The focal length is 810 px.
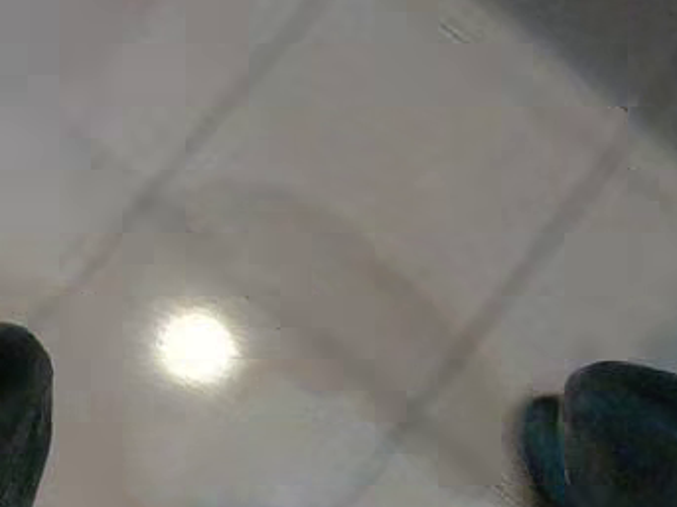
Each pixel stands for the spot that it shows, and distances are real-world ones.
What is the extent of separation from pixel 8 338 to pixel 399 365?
0.58m

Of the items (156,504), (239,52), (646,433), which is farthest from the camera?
(239,52)

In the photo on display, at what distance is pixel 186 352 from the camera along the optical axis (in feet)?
2.12

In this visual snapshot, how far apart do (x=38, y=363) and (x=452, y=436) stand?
1.944ft

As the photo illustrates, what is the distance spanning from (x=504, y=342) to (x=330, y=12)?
0.32m

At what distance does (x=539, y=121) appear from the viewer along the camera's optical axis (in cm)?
71.8

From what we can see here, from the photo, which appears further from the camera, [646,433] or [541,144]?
[541,144]

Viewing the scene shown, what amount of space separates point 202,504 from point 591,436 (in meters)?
0.57

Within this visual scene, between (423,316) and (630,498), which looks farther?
(423,316)

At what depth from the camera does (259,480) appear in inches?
24.78

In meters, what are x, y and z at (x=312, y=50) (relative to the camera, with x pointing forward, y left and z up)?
(0.711, 0.024, 0.174)

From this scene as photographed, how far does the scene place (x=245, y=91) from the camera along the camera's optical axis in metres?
0.70

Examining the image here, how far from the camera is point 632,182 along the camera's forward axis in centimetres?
71.6

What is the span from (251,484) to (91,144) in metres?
0.32

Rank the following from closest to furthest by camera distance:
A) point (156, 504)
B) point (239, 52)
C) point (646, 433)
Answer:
point (646, 433), point (156, 504), point (239, 52)

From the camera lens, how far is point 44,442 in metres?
0.10

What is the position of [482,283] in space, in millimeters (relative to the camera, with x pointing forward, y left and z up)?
(681, -118, -26)

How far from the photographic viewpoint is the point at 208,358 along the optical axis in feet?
2.12

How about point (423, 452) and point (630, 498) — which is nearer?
point (630, 498)

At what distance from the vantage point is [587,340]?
680 mm

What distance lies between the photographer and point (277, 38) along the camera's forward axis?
712 millimetres

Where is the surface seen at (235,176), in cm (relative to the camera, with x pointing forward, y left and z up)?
(68.1, 8.7, 6.4)

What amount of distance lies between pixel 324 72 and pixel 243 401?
0.950 feet
